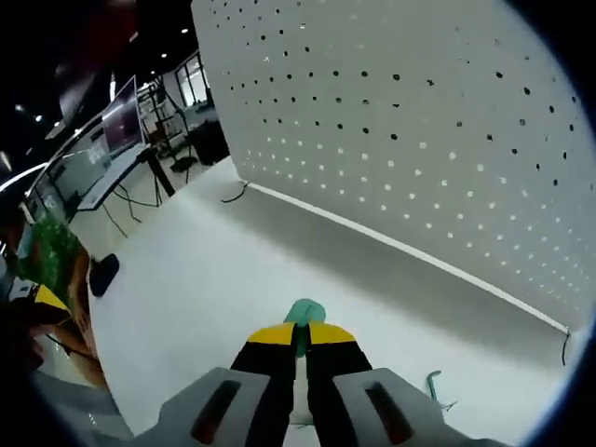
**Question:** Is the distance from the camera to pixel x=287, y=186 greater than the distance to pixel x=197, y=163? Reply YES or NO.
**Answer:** NO

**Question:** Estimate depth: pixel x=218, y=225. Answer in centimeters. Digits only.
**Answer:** 28.6

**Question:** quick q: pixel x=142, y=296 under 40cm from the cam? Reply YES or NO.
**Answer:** YES

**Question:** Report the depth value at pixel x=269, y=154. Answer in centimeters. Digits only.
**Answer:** 25.0

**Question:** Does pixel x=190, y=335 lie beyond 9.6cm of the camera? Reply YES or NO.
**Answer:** YES

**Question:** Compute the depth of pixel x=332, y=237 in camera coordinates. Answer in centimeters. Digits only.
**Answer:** 24.0

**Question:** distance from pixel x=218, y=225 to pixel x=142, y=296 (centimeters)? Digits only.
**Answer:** 16.9

